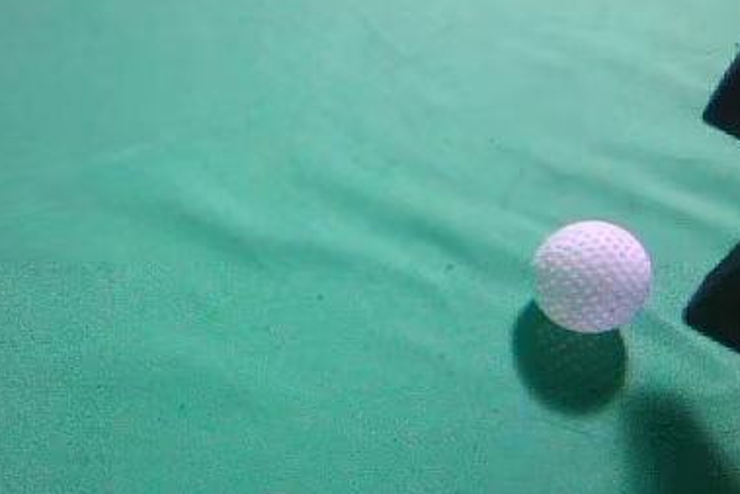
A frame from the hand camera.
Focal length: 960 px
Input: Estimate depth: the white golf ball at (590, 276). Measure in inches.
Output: Along the camera's viewing axis, the white golf ball at (590, 276) is 13 inches out.
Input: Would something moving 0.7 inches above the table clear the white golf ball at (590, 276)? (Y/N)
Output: N
